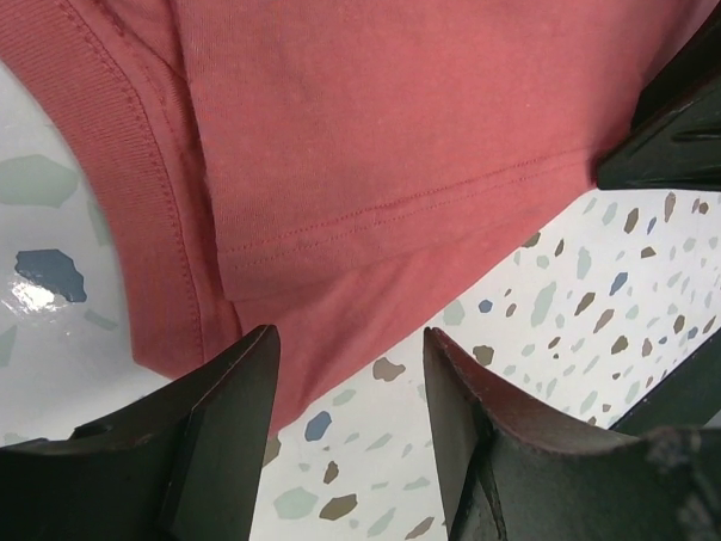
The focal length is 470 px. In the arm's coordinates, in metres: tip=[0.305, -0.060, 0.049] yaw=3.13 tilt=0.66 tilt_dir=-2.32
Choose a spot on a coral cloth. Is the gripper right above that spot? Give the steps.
Coral cloth: at (313, 147)
Spot straight below the gripper: (310, 294)
Error right in the image ~ 0.003 m
Error up in the image ~ 0.054 m
Image right, in the arm's axes = (cos(yaw), sin(yaw)) = (cos(3.13), sin(3.13)) = (-1.000, 0.012)
Image up, in the arm's axes = (-sin(yaw), cos(yaw)) = (-0.012, -1.000)
Move = error right * image right + error up * image up = 0.003 * (-1.000, 0.012) + 0.054 * (-0.012, -1.000) = (-0.004, -0.054) m
New position = tip + move = (0.305, -0.060) + (-0.004, -0.054) = (0.301, -0.114) m
Length of the move = sqrt((-0.004)**2 + (-0.054)**2) = 0.054 m
Lined up (within 0.02 m)? 0.054 >= 0.02, so no
